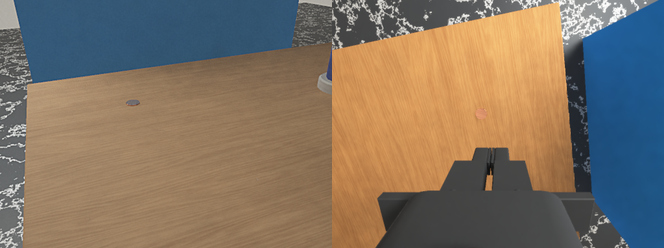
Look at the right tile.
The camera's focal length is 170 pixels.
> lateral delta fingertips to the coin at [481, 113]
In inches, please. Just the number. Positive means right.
-1.3
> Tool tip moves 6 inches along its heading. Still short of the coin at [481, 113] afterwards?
yes
